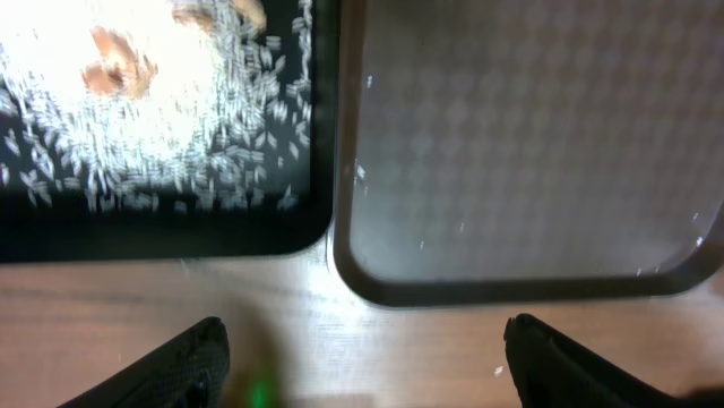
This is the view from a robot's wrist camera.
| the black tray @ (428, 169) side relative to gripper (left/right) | Right |
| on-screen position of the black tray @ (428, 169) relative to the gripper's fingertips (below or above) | Above |
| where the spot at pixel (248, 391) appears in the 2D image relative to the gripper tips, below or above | Below |
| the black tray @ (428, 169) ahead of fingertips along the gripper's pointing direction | 13.3 cm |
